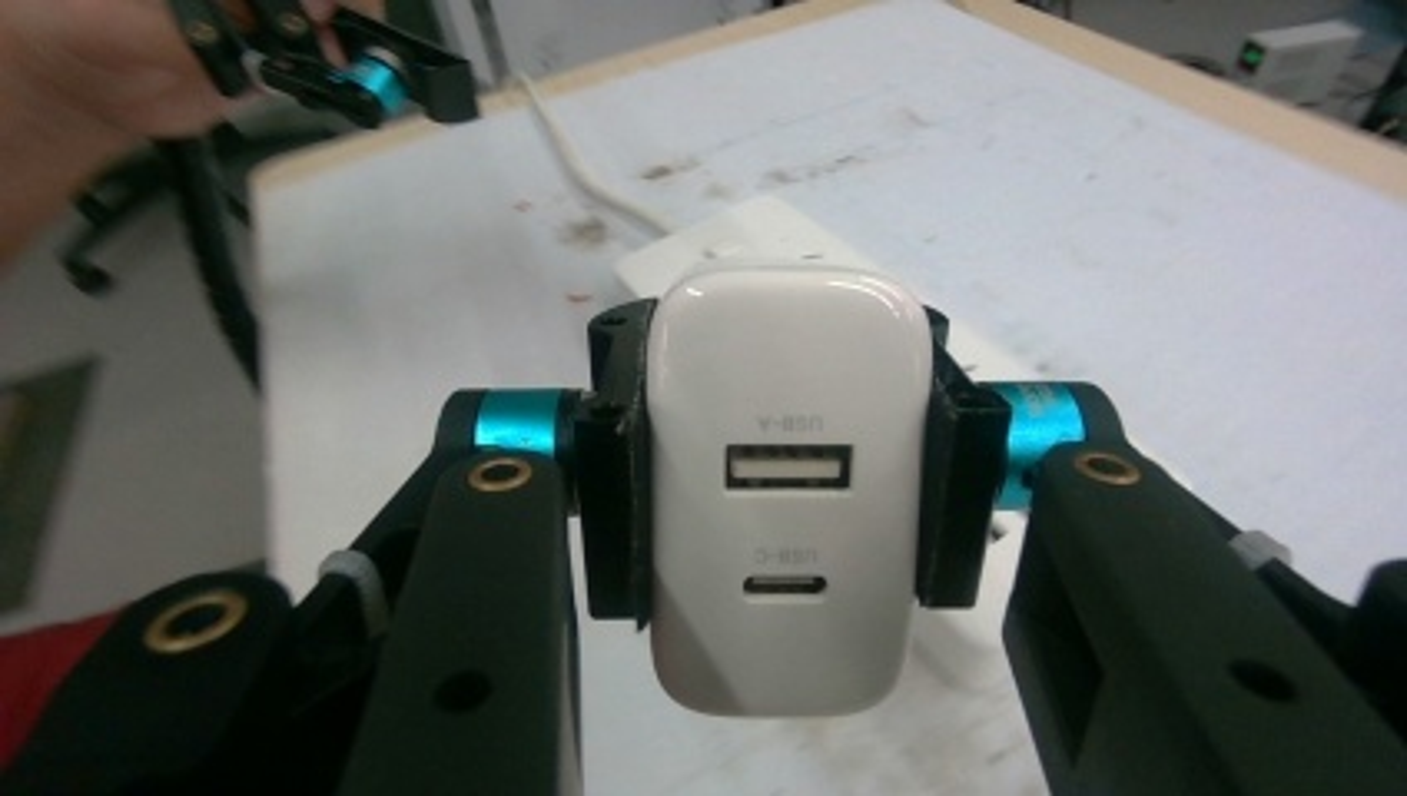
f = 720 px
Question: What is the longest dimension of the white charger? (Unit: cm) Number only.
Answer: 6

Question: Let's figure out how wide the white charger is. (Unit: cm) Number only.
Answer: 3

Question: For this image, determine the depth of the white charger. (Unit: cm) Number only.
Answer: 9

